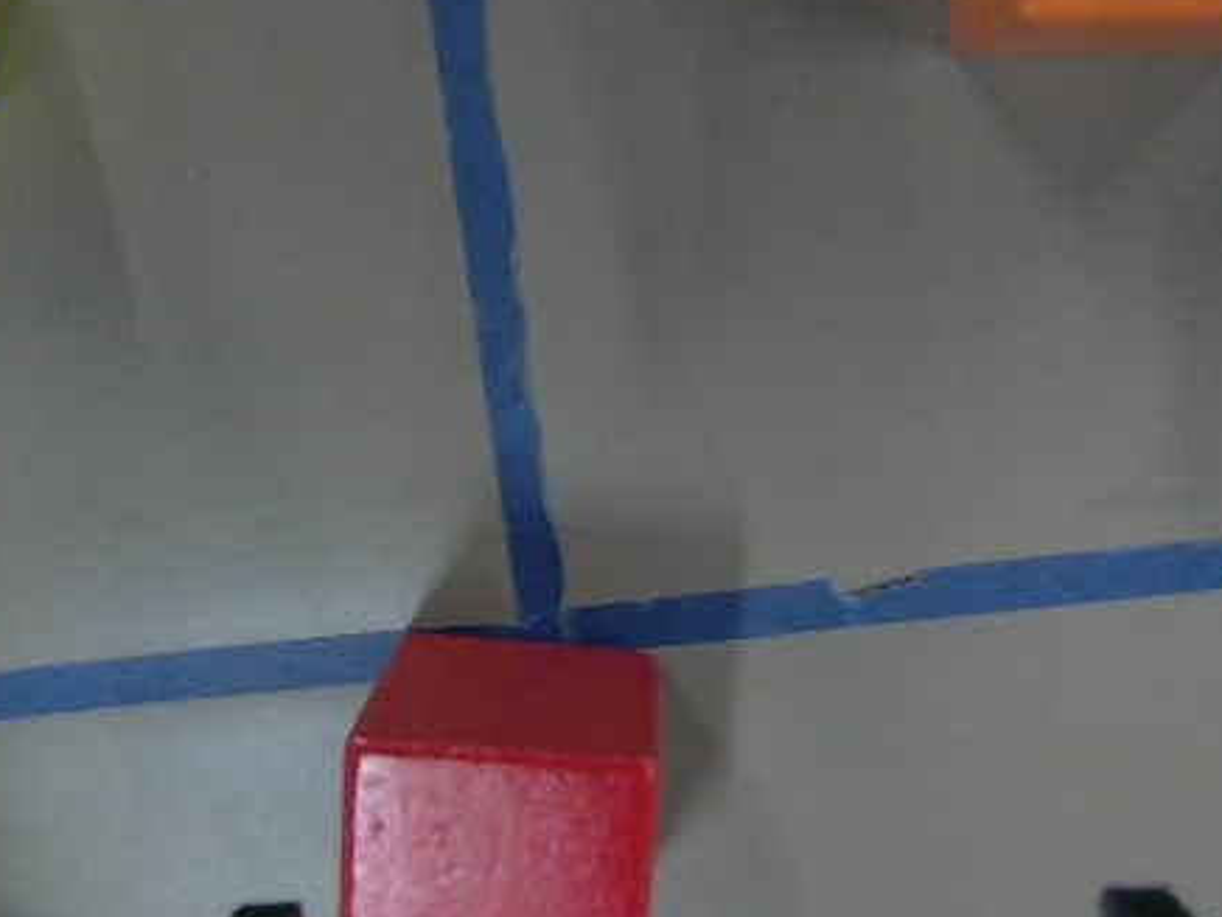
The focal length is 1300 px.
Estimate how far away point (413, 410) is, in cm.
24.0
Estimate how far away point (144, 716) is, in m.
0.25
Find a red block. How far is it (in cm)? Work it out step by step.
Position in the image: (500, 778)
Edges: (346, 822), (653, 846)
Apparent size = sqrt((653 - 346)^2 + (846 - 822)^2) = 308 px
True size: about 4.8 cm
Depth = focal length * true size / apparent size = 1300 * 4.8 / 308 = 20.3 cm
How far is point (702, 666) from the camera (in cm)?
24.7
